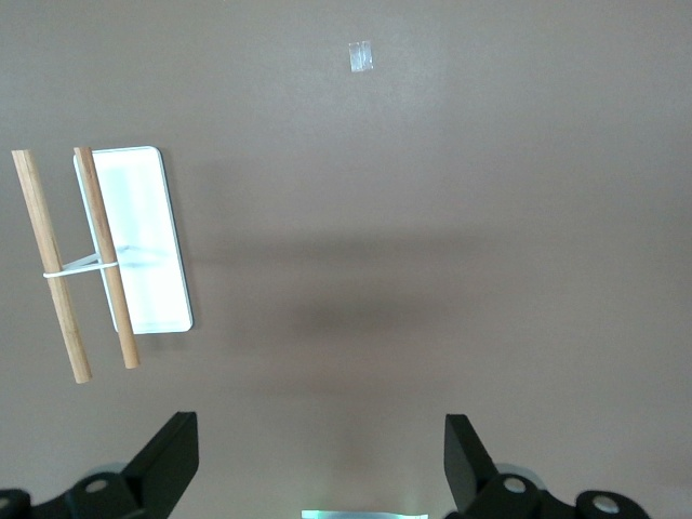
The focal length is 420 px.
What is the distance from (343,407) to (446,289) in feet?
0.722

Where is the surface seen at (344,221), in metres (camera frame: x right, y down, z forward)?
(-0.006, -0.053, 0.517)

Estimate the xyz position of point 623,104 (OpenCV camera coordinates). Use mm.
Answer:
(308, -180, 467)

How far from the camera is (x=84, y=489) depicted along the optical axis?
0.335 ft

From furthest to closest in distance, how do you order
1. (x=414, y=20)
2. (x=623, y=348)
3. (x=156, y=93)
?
(x=623, y=348), (x=156, y=93), (x=414, y=20)

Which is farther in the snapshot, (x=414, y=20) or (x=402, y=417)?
(x=402, y=417)

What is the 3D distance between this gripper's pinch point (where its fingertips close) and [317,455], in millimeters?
498

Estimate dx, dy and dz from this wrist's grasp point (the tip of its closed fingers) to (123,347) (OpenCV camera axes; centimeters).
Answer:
(-23.8, 2.9, 29.3)

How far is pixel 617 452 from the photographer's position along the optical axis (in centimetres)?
58.7

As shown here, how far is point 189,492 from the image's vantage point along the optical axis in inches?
25.18

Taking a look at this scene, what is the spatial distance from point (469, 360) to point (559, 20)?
0.413 metres

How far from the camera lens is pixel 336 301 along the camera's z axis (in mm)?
545

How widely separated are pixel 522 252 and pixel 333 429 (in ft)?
1.164

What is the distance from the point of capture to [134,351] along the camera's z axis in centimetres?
46.5

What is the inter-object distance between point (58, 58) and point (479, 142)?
498 millimetres

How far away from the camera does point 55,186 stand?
1.712 feet

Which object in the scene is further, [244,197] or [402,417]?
[402,417]

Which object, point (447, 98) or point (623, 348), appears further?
point (623, 348)

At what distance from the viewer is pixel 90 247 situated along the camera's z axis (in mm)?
541

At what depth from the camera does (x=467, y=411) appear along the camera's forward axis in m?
0.580

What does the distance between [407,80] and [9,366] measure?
2.184 feet

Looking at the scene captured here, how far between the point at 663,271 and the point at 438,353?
11.63 inches

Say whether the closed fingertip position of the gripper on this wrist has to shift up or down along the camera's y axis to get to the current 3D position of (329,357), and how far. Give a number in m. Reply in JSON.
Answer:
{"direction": "down", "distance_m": 0.064}

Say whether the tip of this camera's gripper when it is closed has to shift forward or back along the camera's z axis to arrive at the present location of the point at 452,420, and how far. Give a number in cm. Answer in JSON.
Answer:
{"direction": "back", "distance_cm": 2.3}

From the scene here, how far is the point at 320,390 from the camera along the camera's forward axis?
581mm

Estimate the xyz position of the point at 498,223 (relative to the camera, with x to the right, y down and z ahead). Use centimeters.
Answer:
(18.2, -5.0, 50.9)

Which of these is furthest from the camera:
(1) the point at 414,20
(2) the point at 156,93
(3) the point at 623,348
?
(3) the point at 623,348
